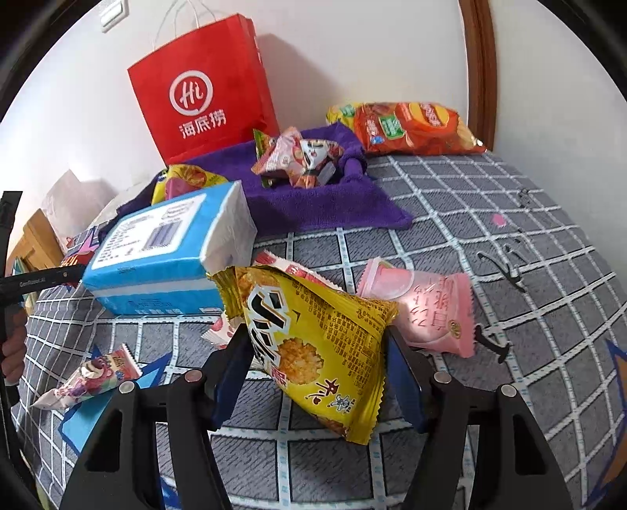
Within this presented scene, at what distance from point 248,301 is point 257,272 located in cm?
1.2

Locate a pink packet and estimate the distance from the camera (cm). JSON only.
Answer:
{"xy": [427, 306], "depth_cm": 11.6}

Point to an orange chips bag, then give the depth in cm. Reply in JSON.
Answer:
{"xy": [412, 126], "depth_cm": 27.6}

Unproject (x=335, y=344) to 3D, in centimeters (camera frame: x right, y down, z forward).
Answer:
(0.7, 3.1, 9.3)

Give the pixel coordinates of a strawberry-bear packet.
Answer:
(94,377)

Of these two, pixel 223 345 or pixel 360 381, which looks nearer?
pixel 360 381

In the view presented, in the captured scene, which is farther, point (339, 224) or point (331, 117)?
point (331, 117)

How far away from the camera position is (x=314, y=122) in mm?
449

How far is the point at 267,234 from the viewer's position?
0.213 m

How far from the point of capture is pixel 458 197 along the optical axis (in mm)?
211

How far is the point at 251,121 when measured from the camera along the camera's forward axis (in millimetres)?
338

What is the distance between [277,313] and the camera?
9.2cm

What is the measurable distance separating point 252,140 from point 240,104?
69 mm

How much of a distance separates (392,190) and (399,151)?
0.097 metres

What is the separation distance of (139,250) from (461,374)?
8.46 inches

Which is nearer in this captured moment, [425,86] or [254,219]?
[254,219]

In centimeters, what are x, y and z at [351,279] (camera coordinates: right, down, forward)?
(2.2, 0.8, 16.3)

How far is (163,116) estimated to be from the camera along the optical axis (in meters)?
0.302

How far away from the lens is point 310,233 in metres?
0.205

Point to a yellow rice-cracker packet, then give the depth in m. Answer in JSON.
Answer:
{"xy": [314, 345], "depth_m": 0.091}

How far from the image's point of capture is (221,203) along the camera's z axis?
0.151 meters
